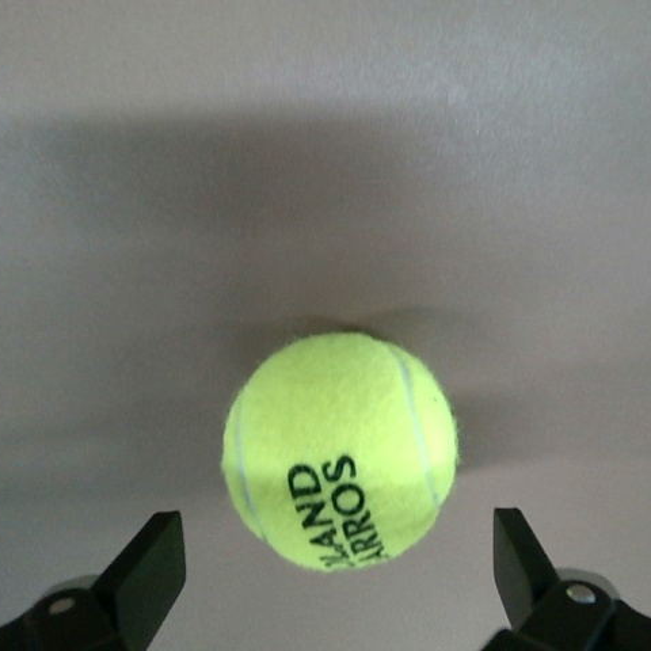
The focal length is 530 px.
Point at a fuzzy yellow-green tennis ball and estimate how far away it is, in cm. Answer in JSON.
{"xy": [341, 437], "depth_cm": 12.9}
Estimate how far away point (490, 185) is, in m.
0.16
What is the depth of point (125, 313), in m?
0.17
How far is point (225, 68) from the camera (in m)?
0.15
